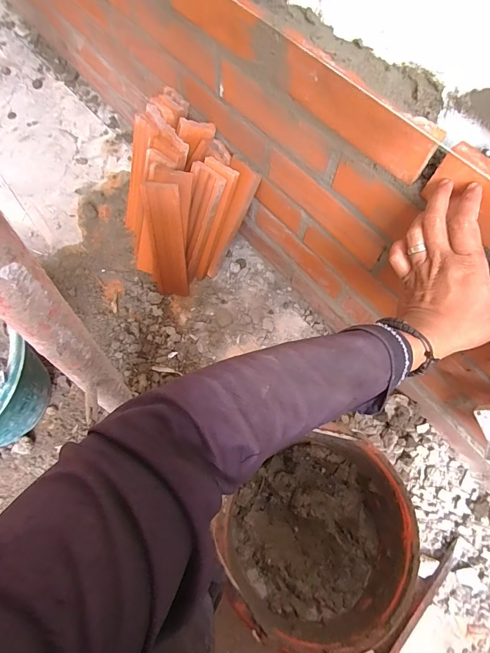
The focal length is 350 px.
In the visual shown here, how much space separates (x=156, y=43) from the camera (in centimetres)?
61.8

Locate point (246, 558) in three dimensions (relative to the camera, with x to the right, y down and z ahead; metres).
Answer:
(0.002, 0.289, 0.430)

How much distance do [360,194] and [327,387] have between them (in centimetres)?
30.0

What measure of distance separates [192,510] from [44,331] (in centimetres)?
17.8

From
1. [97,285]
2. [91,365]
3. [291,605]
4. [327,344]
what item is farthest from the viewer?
[97,285]

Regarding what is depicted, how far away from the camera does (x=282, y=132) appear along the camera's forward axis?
0.49 meters

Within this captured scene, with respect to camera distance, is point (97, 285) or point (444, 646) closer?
point (444, 646)

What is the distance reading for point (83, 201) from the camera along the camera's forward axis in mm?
810

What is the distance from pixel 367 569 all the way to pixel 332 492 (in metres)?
0.10

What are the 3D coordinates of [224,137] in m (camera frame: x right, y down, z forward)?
(-0.036, -0.336, 0.613)

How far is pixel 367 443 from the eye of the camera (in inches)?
17.58

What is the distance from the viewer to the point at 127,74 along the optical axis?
77.5 cm

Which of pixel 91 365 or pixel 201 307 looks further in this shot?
pixel 201 307

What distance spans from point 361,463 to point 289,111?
1.568ft

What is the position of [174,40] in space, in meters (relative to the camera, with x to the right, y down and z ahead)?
(-0.115, -0.463, 0.560)

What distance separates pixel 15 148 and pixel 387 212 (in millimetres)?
933

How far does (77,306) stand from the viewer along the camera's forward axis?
2.284 ft

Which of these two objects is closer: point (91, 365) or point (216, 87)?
point (91, 365)

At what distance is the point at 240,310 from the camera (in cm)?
70.1

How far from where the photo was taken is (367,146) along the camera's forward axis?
0.39m

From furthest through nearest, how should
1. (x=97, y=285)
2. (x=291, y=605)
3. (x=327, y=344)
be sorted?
(x=97, y=285) → (x=291, y=605) → (x=327, y=344)

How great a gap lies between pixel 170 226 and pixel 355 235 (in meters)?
0.31

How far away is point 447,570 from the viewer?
517mm
